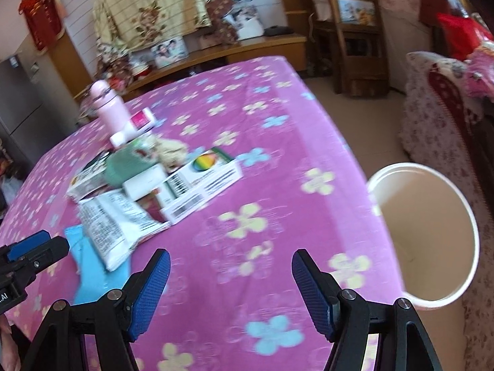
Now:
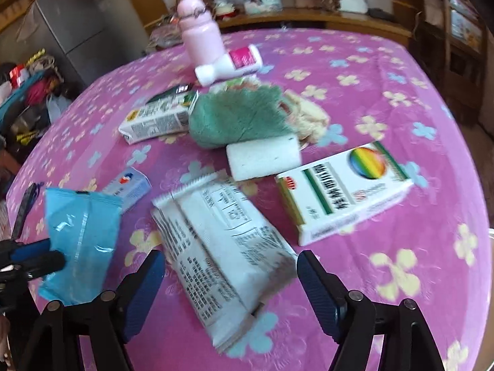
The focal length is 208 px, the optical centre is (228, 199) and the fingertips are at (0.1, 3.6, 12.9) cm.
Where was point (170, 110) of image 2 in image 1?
[96, 171]
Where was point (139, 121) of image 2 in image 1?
[79, 183]
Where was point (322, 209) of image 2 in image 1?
[173, 197]
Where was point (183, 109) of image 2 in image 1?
[104, 168]
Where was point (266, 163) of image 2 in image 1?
[146, 185]
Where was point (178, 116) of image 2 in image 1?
[101, 174]
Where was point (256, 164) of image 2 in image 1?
[141, 188]
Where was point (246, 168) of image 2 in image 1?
[136, 192]
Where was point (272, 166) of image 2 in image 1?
[150, 186]
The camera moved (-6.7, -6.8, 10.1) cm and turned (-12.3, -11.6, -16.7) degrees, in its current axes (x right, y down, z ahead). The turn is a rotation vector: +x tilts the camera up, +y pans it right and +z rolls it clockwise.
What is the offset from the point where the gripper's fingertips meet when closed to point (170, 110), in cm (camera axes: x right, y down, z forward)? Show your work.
Match in image 1: (96, 171)
Lens distortion: too large to triangulate
Depth: about 23.4 cm
Right of the camera: about -7.1 cm
Down from the camera: about -11.0 cm
From the fingertips = (right, down, depth) - fingertips = (-7.1, -11.0, 23.4) - (0.1, 3.6, 12.9) = (-7.2, -14.6, 10.5) cm
Between the fingers? no
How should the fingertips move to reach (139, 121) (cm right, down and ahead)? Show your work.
Match in image 1: (79, 183)
Lens distortion: too large to triangulate
Depth: about 24.8 cm
Right of the camera: about -12.0 cm
Down from the camera: about -10.6 cm
From the fingertips = (right, down, depth) - fingertips = (-12.0, -10.6, 24.8) - (0.1, 3.6, 12.9) = (-12.1, -14.2, 11.9) cm
Between the fingers? no
